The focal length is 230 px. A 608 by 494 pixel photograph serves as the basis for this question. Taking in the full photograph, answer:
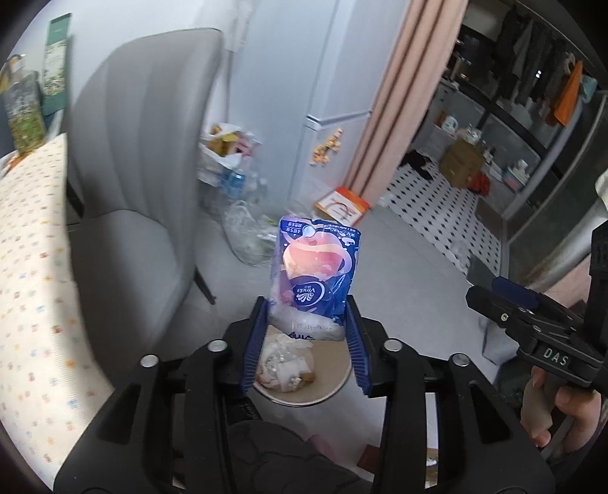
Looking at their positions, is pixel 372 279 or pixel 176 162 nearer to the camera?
pixel 176 162

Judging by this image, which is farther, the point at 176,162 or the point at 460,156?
the point at 460,156

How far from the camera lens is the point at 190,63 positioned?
0.260 m

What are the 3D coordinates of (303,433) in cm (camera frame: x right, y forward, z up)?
(-0.1, 63.1, -68.1)

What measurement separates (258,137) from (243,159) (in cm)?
13.5

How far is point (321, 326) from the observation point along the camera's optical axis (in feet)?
0.391

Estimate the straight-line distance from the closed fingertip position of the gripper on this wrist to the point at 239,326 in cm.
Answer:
4.5

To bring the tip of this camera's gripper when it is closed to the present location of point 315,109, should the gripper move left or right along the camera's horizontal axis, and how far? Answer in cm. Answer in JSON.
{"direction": "right", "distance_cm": 4.2}

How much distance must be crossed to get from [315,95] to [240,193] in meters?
0.481

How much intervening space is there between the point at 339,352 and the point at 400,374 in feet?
1.624

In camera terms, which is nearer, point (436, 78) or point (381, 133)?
point (436, 78)

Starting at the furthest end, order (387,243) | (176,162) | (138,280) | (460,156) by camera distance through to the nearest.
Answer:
(460,156) → (387,243) → (138,280) → (176,162)

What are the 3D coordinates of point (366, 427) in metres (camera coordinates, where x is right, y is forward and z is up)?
(0.241, 0.671, -0.710)

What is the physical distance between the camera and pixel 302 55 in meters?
0.593

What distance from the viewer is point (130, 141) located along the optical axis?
15.73 inches

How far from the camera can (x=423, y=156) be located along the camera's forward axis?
222.9 cm

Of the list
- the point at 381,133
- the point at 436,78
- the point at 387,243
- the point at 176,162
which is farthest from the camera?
the point at 387,243

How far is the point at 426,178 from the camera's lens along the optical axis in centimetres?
193.0

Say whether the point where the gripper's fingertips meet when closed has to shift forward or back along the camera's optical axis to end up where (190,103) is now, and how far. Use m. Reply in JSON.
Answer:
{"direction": "forward", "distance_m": 0.137}

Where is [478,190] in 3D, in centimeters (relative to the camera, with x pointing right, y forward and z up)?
(198.0, 205.4, 59.8)

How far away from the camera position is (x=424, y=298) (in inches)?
43.39

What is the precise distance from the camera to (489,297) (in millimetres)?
125

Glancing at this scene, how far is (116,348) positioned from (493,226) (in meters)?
2.768

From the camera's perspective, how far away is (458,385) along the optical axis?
0.051 m

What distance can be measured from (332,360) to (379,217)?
1.062 meters

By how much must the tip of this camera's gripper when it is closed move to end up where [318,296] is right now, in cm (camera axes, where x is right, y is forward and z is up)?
(0.8, -1.0, 0.7)

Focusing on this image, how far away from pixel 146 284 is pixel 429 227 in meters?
1.628
